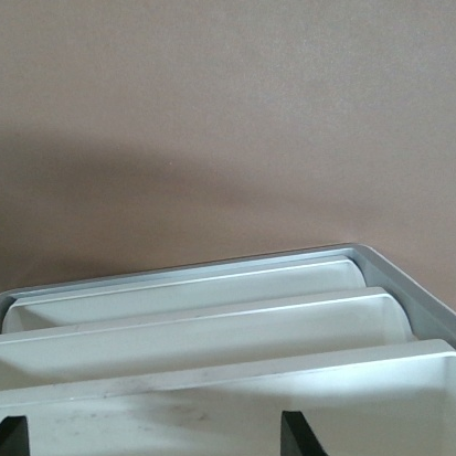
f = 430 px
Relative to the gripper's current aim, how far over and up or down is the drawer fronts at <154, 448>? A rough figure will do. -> 0 centimetres left / 2 centimetres down
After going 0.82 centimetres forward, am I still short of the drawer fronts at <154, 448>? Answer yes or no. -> yes
